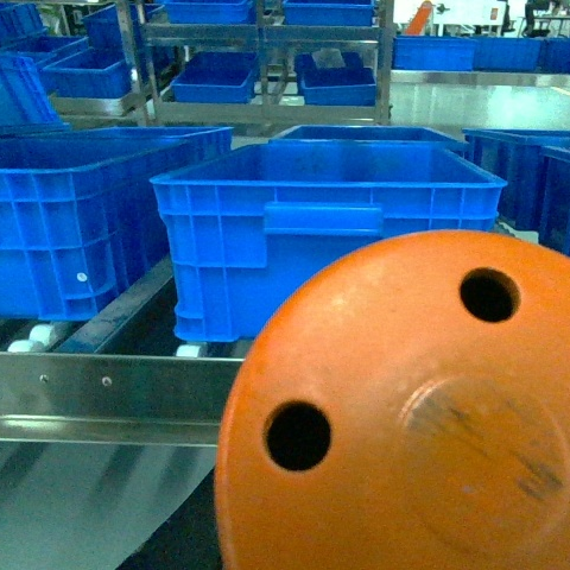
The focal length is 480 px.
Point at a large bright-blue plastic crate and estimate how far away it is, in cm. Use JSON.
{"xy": [258, 216], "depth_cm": 42.3}
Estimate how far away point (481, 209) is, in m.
0.42
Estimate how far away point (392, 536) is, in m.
0.06
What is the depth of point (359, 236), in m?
0.42
